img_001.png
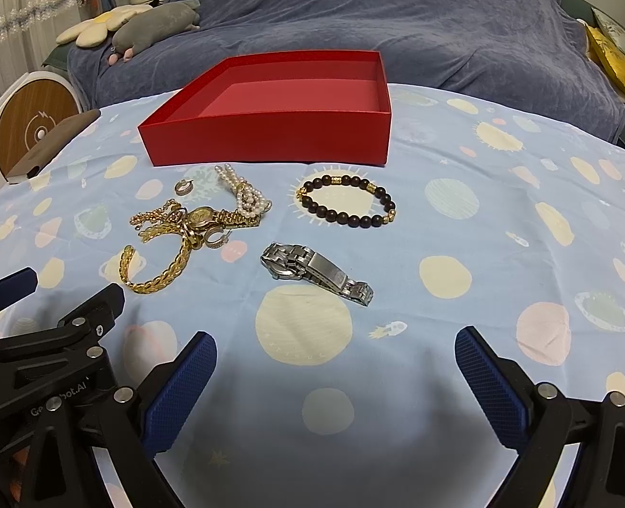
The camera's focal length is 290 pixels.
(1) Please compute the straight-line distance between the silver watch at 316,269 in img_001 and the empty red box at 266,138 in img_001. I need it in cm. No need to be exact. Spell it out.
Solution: Fourteen centimetres
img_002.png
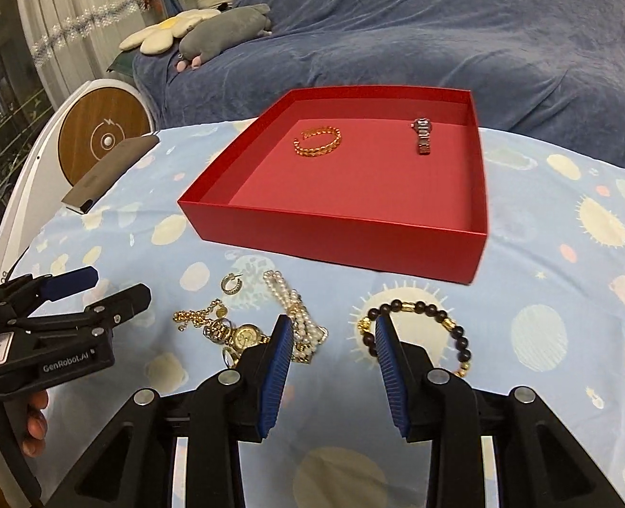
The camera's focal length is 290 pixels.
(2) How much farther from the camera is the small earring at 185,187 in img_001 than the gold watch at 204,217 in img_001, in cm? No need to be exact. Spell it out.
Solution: Four centimetres
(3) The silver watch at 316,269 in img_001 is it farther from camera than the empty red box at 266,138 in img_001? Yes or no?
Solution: No
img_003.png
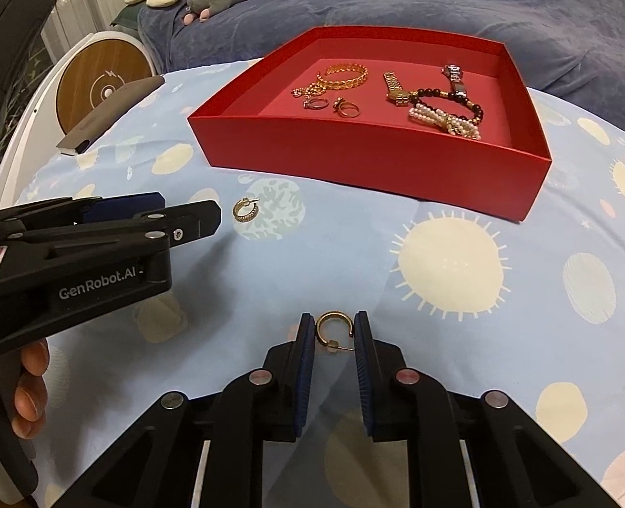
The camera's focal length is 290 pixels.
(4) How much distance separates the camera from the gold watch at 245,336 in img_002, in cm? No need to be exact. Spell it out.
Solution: Nineteen centimetres
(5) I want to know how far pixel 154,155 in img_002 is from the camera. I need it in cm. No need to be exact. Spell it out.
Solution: Forty-five centimetres
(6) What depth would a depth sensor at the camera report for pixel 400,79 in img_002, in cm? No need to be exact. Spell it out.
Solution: Sixty-four centimetres
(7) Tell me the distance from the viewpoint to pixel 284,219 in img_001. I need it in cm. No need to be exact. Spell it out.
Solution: Twenty-one centimetres
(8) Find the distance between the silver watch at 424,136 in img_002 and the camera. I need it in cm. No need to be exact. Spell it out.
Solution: Thirty centimetres
